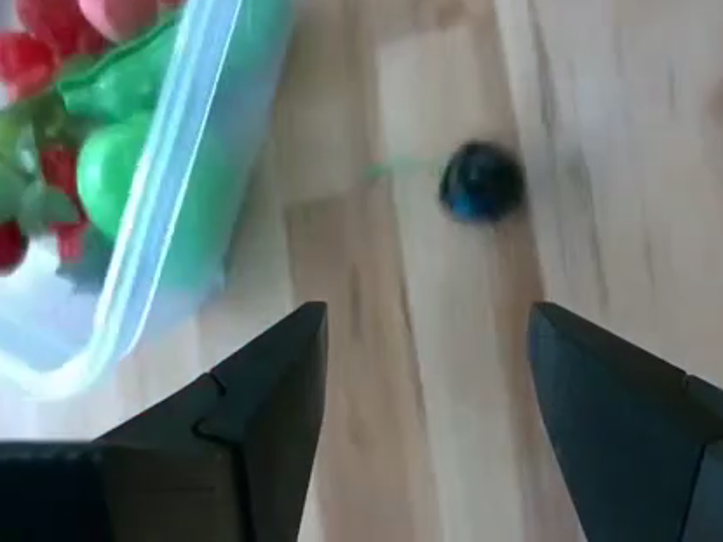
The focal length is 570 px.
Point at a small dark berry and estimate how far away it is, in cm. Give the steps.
Position in the image: (483, 182)
Edge pixels: (439, 182), (523, 182)
Size in pixels = 523 - 439 = 84 px
Physical size ≈ 2.5 cm
Distance = focal length · physical size / size in pixels = 570 · 2.5 / 84 = 17.0 cm
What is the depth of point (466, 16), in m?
0.182
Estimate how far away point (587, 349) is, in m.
0.083
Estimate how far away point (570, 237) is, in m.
0.169
